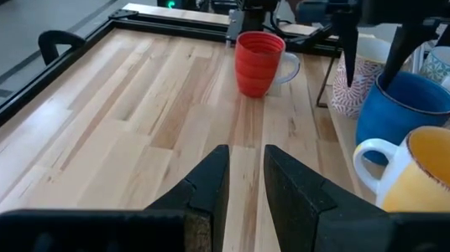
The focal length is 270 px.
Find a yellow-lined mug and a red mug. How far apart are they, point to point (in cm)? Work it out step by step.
Yellow-lined mug: pixel (436, 152), depth ≈ 26.7 cm
Red mug: pixel (253, 66), depth ≈ 46.7 cm
Offset in the image plane ≈ 20.0 cm
Depth offset = 46.7 − 26.7 = 20.0 cm
Total distance = √(offset in the image plane² + depth offset²) = √(20.0² + 20.0²) = 28.3 cm
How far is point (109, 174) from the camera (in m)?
0.371
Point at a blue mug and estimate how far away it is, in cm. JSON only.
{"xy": [392, 120], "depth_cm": 30.4}
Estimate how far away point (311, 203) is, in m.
0.063
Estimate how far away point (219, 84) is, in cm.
55.4
